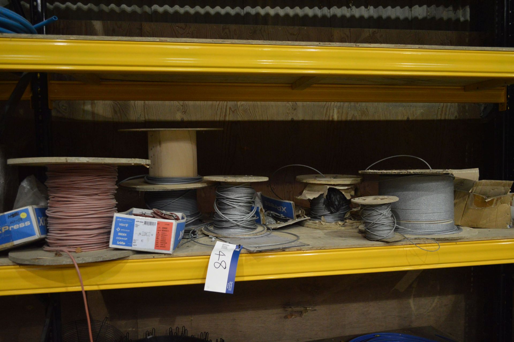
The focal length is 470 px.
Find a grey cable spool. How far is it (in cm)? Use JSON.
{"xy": [419, 199], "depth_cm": 157.5}
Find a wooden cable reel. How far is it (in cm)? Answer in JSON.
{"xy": [170, 158], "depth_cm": 164.8}
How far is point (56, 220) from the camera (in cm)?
138.8
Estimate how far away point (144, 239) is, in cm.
138.3
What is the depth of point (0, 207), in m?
1.52
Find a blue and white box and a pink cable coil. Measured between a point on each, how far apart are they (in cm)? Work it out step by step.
Blue and white box: pixel (146, 232), depth ≈ 138.2 cm
Pink cable coil: pixel (80, 206), depth ≈ 138.8 cm
Gap in the image plane ≈ 20.9 cm
Depth gap = 138.8 - 138.2 = 0.6 cm
Total distance = sqrt(gap in the image plane^2 + depth gap^2) = sqrt(20.9^2 + 0.6^2) = 20.9 cm
